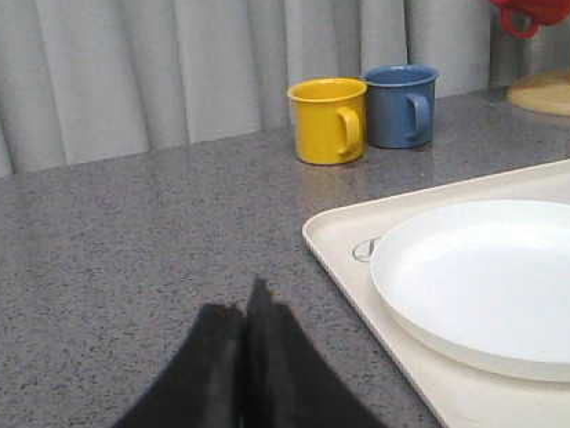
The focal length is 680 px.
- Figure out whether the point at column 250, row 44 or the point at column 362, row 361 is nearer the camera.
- the point at column 362, row 361
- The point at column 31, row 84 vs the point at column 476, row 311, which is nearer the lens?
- the point at column 476, row 311
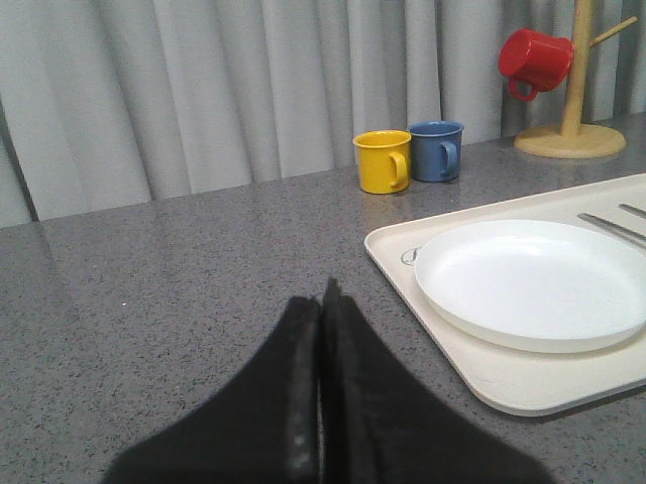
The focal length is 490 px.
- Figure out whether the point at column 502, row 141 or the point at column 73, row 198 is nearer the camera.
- the point at column 73, row 198
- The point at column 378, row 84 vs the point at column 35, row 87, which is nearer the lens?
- the point at column 35, row 87
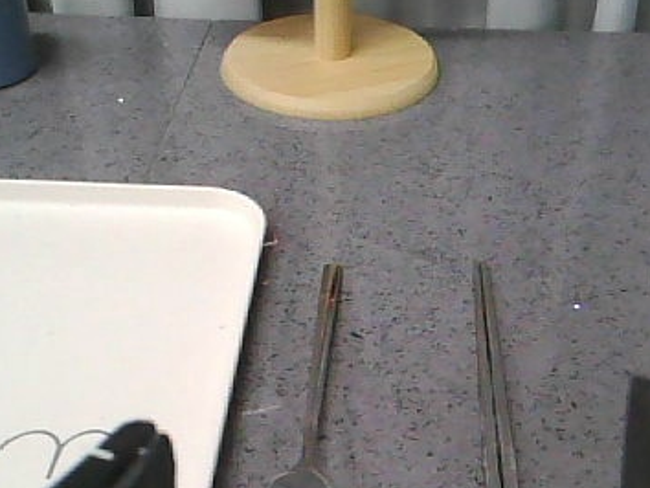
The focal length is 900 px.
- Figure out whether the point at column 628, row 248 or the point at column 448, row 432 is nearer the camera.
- the point at column 448, row 432
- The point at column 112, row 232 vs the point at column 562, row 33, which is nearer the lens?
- the point at column 112, row 232
